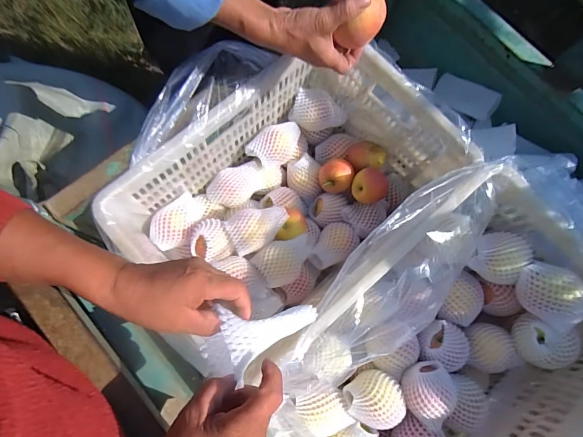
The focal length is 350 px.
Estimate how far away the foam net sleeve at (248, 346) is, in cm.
35.9
